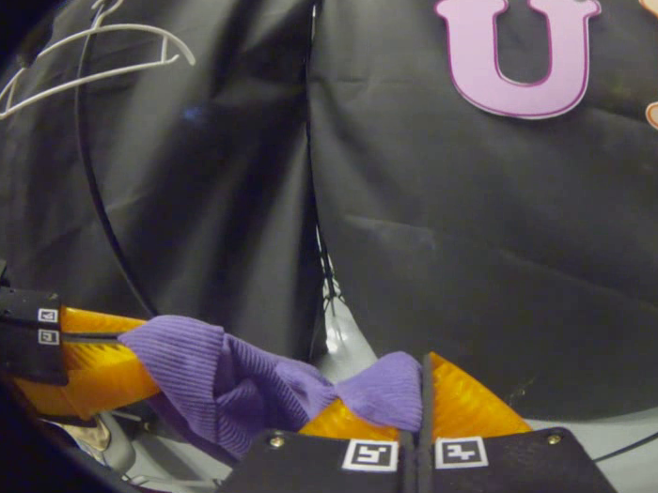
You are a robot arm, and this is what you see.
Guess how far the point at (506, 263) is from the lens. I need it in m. 0.520
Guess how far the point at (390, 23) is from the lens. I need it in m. 0.462
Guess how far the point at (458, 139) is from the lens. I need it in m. 0.493
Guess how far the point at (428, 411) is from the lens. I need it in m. 0.085
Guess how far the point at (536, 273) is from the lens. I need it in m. 0.478
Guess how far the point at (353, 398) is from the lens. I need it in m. 0.100
